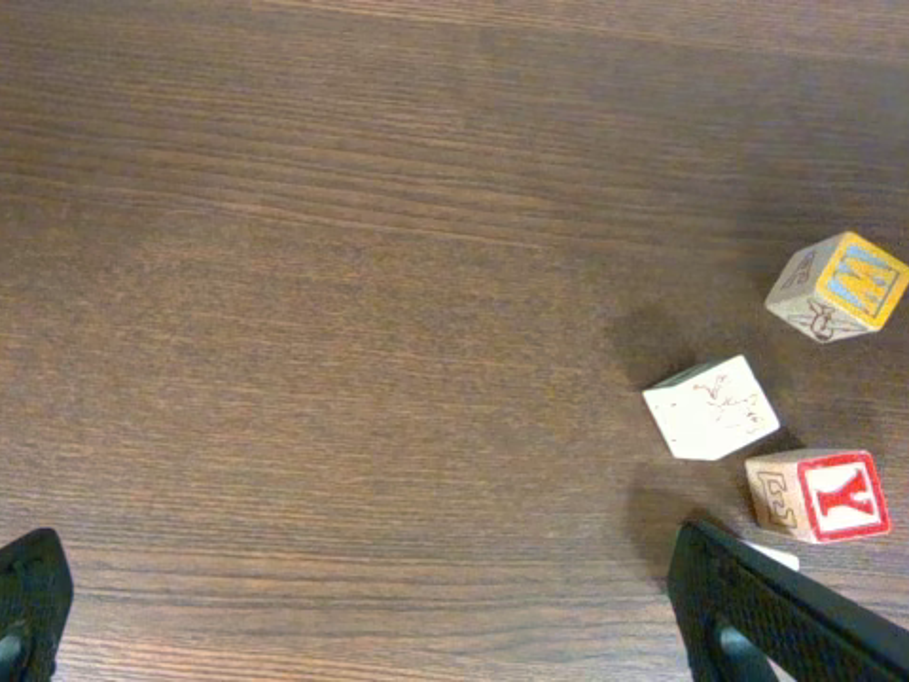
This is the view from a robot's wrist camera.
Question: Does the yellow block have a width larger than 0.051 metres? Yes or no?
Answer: No

